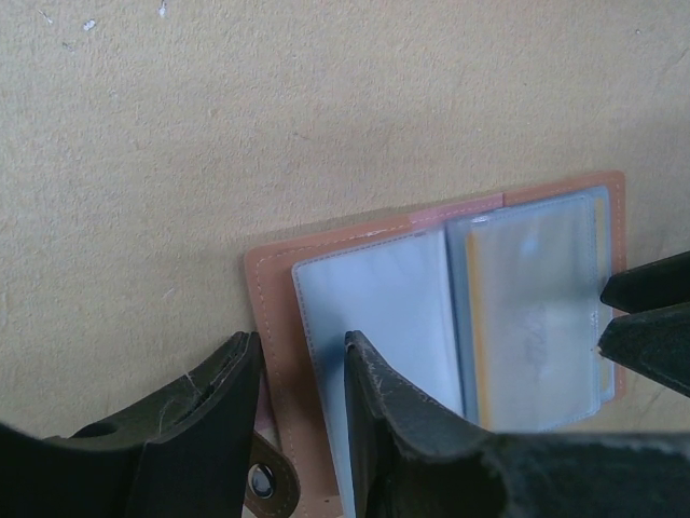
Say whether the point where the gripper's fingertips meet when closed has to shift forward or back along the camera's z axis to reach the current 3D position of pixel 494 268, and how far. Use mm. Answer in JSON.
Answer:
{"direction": "forward", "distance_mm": 30}

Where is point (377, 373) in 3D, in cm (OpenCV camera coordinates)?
(0.7, 2.5, 10.3)

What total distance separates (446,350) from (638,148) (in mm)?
123

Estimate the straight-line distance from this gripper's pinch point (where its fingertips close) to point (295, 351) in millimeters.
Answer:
8

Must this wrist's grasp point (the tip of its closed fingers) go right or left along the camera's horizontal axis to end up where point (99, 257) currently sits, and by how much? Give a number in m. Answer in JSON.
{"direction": "left", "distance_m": 0.057}

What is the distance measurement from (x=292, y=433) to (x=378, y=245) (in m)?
0.07

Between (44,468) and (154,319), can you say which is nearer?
(44,468)

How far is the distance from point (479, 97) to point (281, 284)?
9.8cm

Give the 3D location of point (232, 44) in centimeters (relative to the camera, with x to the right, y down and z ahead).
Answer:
(-3.4, -6.3, 13.6)

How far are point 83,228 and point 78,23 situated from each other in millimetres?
55

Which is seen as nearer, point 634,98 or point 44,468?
point 44,468

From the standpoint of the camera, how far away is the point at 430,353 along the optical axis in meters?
0.17

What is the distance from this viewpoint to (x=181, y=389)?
3.57 inches

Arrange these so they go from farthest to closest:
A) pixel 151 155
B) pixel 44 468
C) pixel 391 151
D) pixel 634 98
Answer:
pixel 634 98, pixel 391 151, pixel 151 155, pixel 44 468

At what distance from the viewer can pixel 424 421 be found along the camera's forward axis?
7.7 cm

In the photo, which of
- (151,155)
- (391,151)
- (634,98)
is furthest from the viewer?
(634,98)

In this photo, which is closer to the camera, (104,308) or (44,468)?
(44,468)

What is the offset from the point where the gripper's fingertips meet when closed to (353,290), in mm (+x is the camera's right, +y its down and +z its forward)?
(17, -16, 8)

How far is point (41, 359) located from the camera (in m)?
0.13

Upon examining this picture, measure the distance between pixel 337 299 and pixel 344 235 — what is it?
21 mm

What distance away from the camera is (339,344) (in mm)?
157

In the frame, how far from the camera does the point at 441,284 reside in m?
0.17

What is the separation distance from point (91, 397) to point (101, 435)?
0.08m

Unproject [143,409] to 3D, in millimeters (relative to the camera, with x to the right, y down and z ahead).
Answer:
(-36, 27, 81)

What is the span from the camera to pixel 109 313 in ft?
0.44

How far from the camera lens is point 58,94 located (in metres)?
0.12

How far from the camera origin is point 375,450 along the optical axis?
71 millimetres
